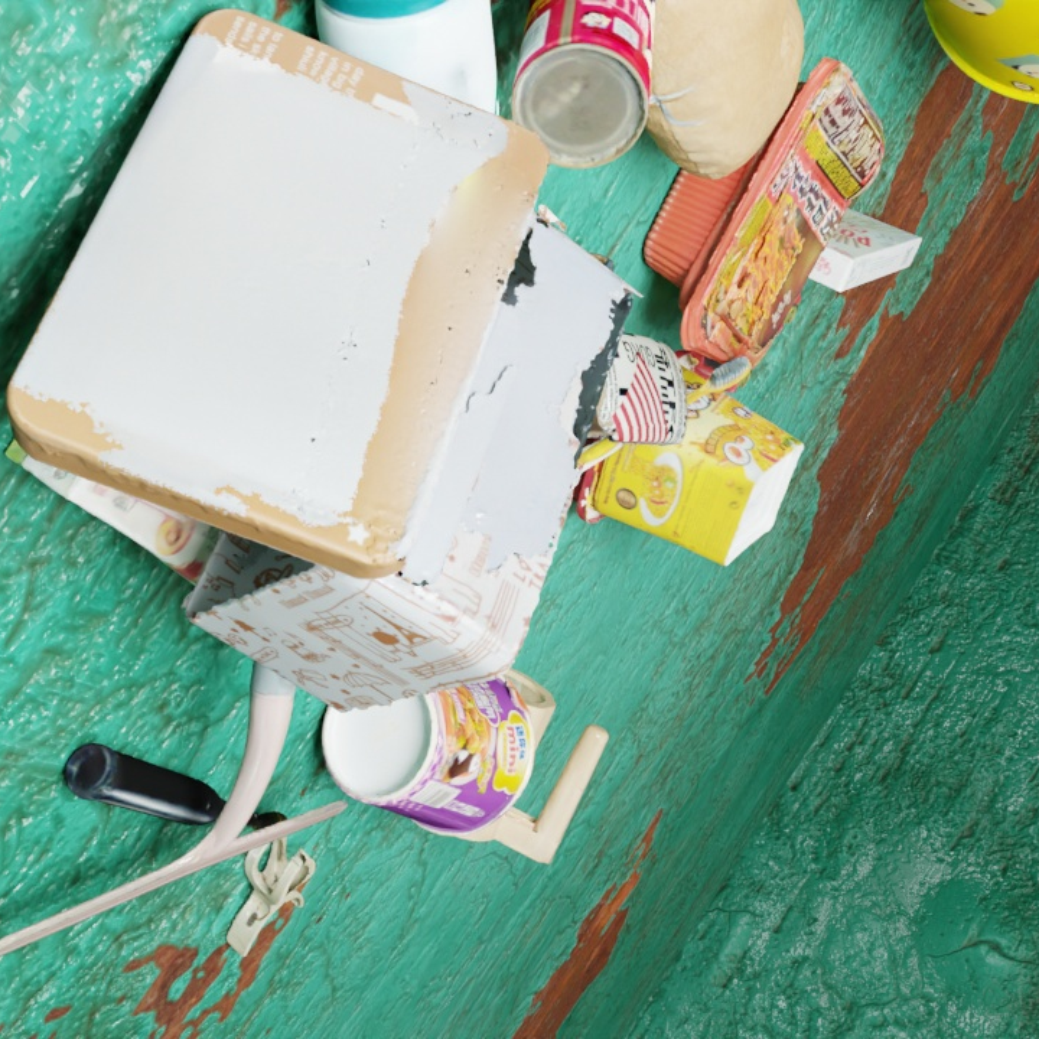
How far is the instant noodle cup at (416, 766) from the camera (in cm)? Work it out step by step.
Opposite edges: (321, 745), (537, 745)
Physical size across the view ≈ 13.3 cm
Apparent size = 537 - 321 = 216 px
Focal length ≈ 1320 px
Depth = focal length · physical size / apparent size = 1320 · 13.3 / 216 = 81.3 cm
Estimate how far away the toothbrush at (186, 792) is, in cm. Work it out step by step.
Opposite edges: (67, 758), (263, 828)
Physical size across the view ≈ 11.0 cm
Apparent size = √((263 - 67)² + (828 - 758)²) = 208 px
Depth = focal length · physical size / apparent size = 1320 · 11.0 / 208 = 69.8 cm
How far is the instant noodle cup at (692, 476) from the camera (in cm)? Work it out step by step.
Opposite edges: (580, 456), (775, 521)
Physical size across the view ≈ 14.2 cm
Apparent size = √((775 - 580)² + (521 - 456)²) = 206 px
Depth = focal length · physical size / apparent size = 1320 · 14.2 / 206 = 91.0 cm
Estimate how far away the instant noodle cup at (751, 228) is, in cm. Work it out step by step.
Opposite edges: (849, 69), (680, 344)
Physical size across the view ≈ 20.7 cm
Apparent size = √((849 - 680)² + (344 - 69)²) = 323 px
Depth = focal length · physical size / apparent size = 1320 · 20.7 / 323 = 84.6 cm
